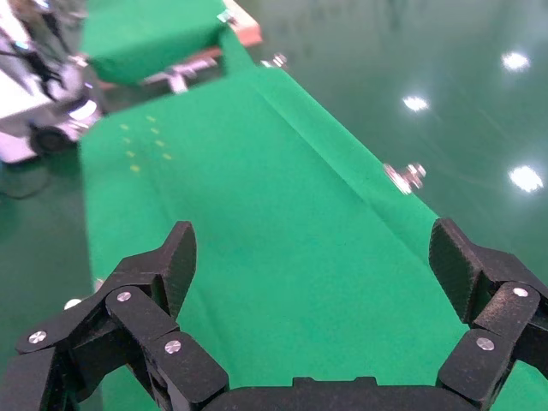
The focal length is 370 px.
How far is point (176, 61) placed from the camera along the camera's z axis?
53.17 inches

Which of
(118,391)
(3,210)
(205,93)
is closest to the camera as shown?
(118,391)

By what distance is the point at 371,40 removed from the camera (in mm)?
1056

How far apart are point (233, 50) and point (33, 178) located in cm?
110.5

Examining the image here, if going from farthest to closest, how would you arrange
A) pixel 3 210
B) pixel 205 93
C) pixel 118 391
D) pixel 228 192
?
pixel 3 210 → pixel 205 93 → pixel 228 192 → pixel 118 391

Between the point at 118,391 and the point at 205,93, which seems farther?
the point at 205,93

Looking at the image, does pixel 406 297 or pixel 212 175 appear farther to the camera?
pixel 212 175

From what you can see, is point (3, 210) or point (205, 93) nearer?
point (205, 93)

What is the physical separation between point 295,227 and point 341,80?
488mm

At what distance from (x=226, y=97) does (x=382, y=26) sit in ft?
1.72

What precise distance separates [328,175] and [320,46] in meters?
0.55

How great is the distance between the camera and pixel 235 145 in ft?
2.69

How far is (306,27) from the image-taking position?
1.18 metres

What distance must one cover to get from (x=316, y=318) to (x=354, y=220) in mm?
183

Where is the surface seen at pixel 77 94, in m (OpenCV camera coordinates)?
(-0.905, -0.512, 1.760)

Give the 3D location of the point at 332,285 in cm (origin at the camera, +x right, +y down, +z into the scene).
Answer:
(8.8, 12.0, 55.6)

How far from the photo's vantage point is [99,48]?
129.9 centimetres

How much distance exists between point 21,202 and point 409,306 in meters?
1.68

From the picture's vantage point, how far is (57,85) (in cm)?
167.3

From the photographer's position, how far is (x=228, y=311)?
1.844 feet

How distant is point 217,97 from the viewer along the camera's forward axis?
96.6 cm

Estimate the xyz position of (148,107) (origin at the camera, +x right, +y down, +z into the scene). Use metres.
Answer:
(-0.329, -0.258, 0.999)

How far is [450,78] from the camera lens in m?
0.86
